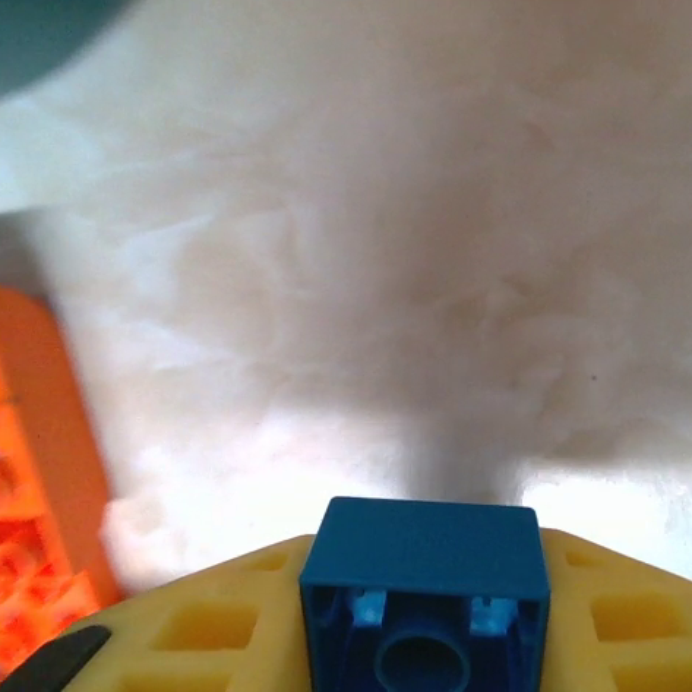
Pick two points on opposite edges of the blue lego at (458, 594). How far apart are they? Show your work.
Physical size ≈ 3.1 cm
Opposite edges: (302, 594), (549, 594)
Size in pixels = 549 − 302 = 247 px
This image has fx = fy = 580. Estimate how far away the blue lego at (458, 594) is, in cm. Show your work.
Depth = focal length × physical size / size in pixels = 580 × 3.1 / 247 = 7.3 cm
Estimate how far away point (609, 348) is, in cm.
10.5
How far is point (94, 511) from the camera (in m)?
0.13
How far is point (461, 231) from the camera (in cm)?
10.5
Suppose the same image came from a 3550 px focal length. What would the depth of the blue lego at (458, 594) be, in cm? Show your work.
Depth = focal length × physical size / size in pixels = 3550 × 3.1 / 247 = 44.6 cm
